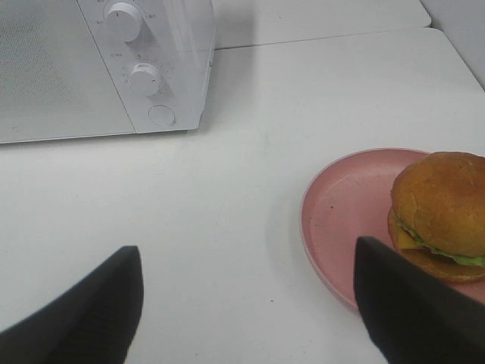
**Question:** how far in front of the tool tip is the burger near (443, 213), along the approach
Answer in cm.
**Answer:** Looks like 17.4 centimetres.

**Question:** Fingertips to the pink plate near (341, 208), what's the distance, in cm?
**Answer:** 32.1 centimetres away.

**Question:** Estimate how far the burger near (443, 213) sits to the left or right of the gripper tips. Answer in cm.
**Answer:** 16.8 centimetres right to line up with the burger near (443, 213).

